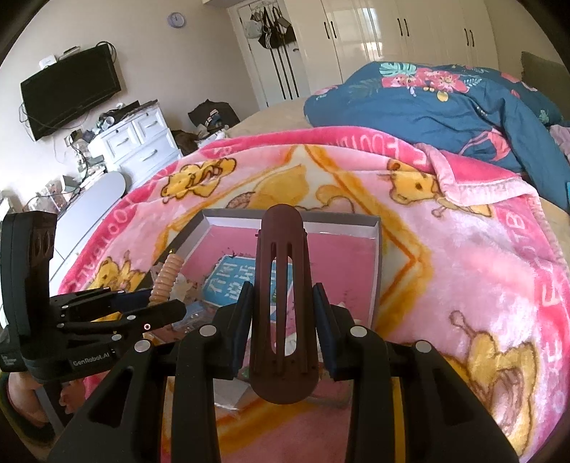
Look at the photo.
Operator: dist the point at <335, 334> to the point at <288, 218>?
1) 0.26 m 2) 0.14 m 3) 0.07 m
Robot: 3)
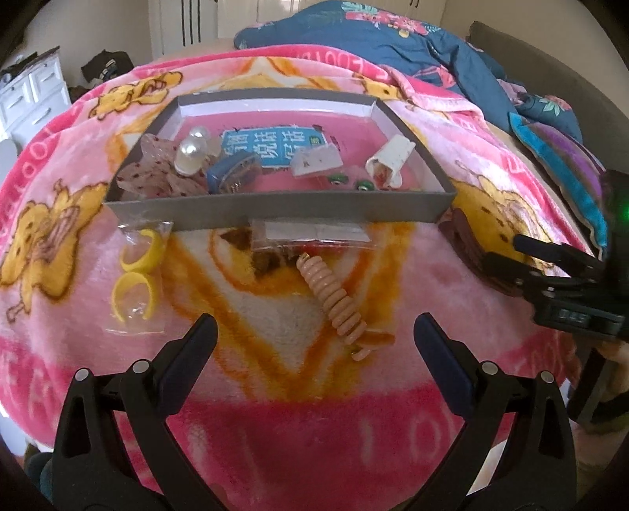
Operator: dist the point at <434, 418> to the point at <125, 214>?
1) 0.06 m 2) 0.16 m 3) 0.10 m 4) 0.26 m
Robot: 4)
